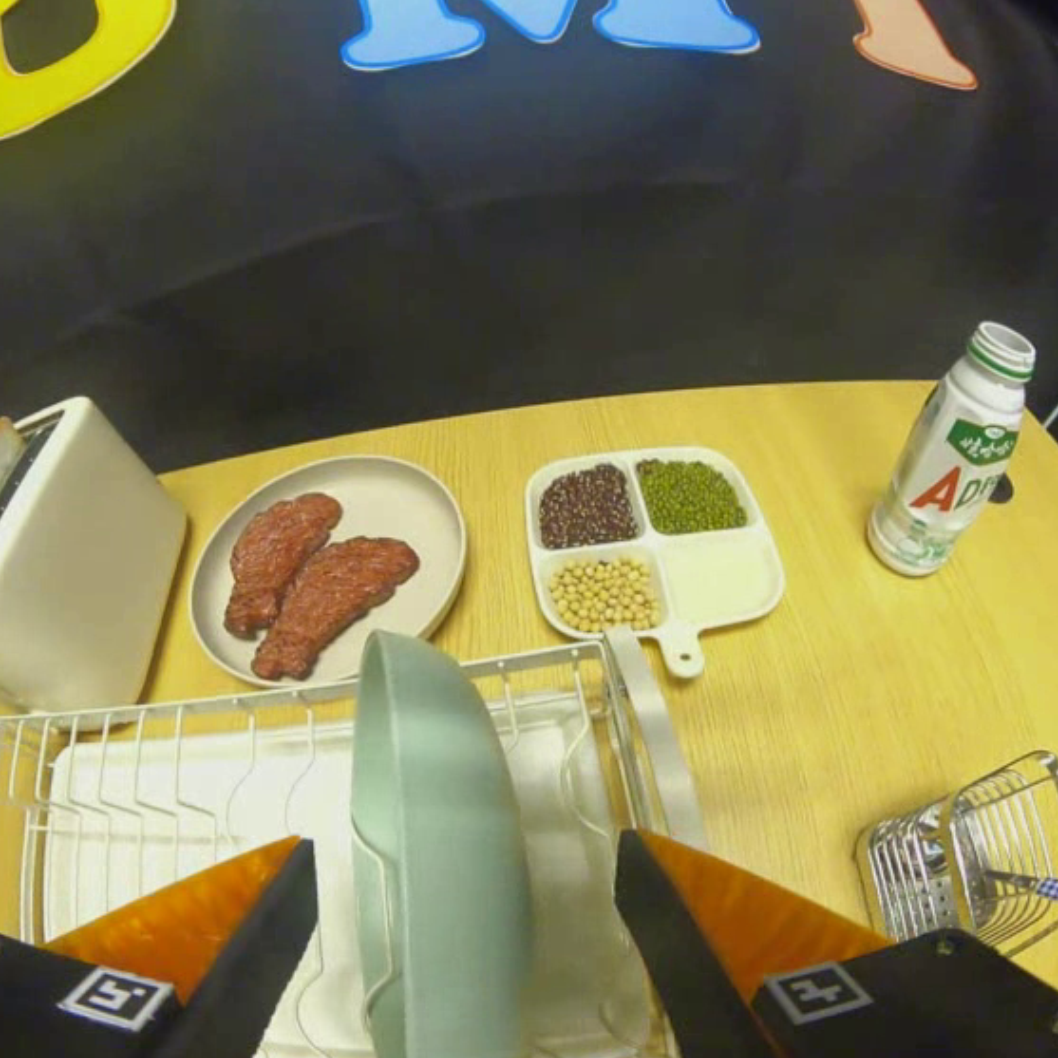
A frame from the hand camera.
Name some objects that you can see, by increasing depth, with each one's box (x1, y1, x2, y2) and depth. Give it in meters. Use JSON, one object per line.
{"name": "white bottle", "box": [866, 323, 1035, 576], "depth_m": 0.246}
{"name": "white divided plate", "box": [524, 446, 784, 678], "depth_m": 0.358}
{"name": "brown meat piece", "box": [253, 538, 420, 680], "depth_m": 0.391}
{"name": "brown meat piece", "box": [224, 492, 342, 638], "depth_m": 0.420}
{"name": "white divided plate", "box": [190, 456, 467, 686], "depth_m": 0.454}

